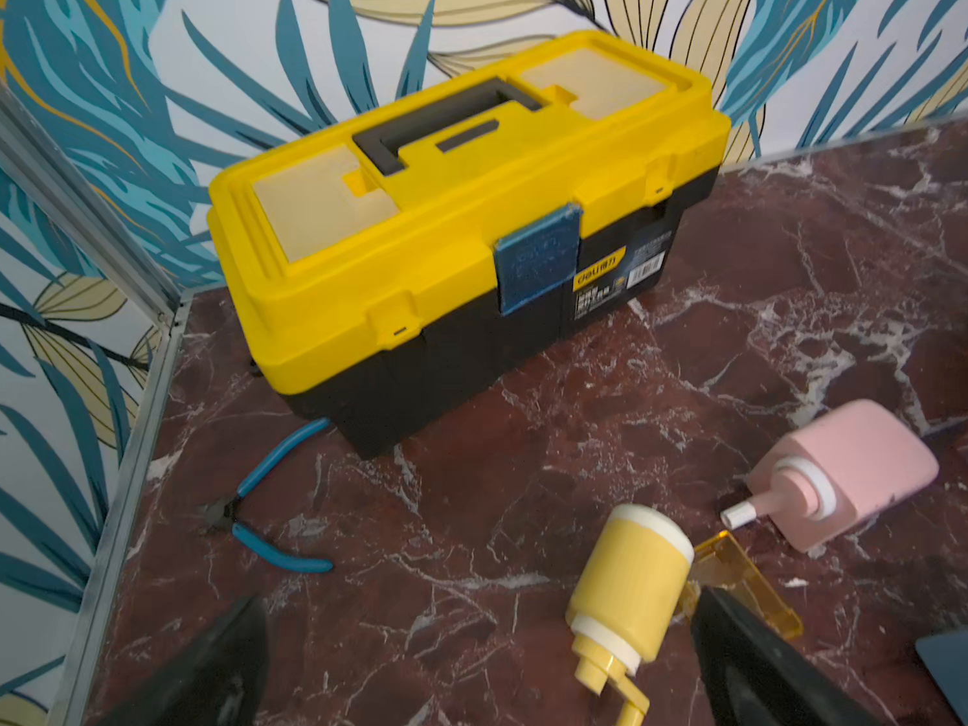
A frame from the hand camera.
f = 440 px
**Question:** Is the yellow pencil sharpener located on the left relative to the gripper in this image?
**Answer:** No.

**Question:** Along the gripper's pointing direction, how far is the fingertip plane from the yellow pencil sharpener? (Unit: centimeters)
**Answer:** 8.9 centimetres.

